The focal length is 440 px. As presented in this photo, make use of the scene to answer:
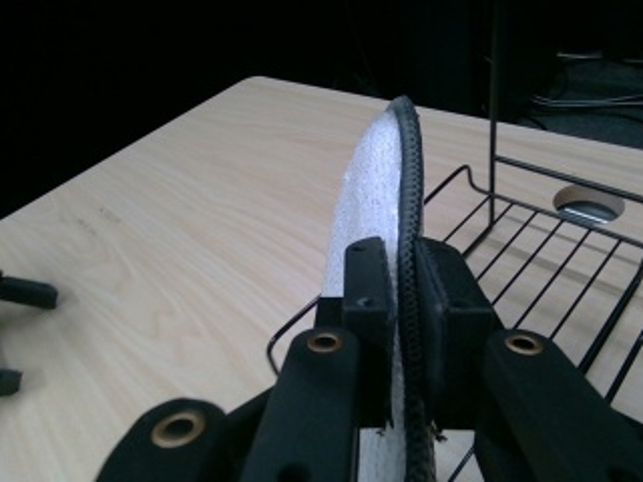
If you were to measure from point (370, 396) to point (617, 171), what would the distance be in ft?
1.153

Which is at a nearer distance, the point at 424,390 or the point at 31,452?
the point at 424,390

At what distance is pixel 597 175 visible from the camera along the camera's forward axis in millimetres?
334

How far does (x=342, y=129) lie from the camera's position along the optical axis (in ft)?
1.614

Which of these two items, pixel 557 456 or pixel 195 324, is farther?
pixel 195 324

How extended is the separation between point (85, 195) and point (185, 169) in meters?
0.129

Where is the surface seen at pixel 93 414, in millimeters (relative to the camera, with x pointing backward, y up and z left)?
(-304, -117, 152)

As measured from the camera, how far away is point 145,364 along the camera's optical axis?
0.322m

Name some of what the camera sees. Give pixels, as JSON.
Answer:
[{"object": "wire rack", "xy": [573, 264]}]

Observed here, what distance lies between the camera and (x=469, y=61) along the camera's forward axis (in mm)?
1240

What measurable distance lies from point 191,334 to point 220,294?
0.038 meters

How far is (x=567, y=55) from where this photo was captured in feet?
5.557

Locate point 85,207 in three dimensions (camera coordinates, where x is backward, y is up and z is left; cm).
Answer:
(-51.8, 3.8, 26.8)

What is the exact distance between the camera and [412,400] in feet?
0.276

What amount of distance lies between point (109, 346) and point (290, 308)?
0.475 feet

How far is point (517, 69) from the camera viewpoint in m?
1.378

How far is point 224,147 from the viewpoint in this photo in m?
0.533

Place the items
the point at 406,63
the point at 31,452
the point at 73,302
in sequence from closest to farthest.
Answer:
the point at 31,452 → the point at 73,302 → the point at 406,63
